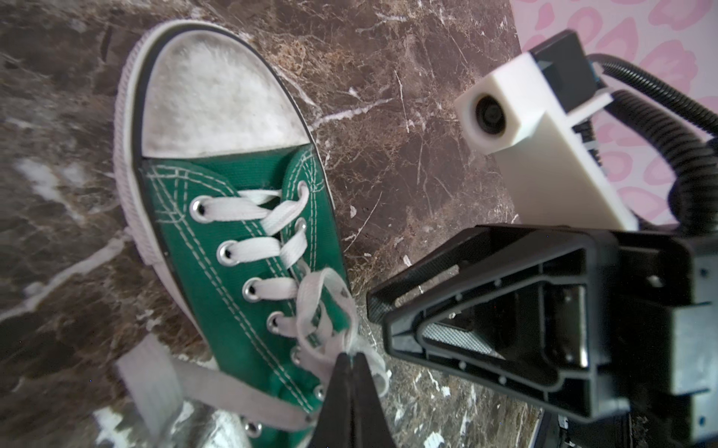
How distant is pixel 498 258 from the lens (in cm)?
10.2

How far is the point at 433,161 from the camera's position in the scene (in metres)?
0.258

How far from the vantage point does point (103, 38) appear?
0.112m

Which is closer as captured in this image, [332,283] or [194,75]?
[194,75]

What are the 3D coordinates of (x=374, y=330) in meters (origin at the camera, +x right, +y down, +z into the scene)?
(0.019, 0.075, 0.188)

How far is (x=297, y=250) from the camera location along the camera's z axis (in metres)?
0.111

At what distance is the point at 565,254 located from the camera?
9.3 centimetres

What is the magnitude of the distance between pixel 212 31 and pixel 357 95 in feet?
0.396

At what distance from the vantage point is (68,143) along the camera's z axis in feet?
0.335

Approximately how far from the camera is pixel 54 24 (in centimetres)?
10.3

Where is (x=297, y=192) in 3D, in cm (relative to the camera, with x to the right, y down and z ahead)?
(-2.5, -1.4, 11.9)

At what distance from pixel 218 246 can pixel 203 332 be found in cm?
3.1

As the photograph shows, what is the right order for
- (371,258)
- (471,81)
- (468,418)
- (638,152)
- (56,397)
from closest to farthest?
(56,397), (371,258), (468,418), (471,81), (638,152)

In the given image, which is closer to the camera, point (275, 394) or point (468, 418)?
point (275, 394)

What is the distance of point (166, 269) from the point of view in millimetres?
97

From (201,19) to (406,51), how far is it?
18.6 cm

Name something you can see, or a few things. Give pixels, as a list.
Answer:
- lace [311,303]
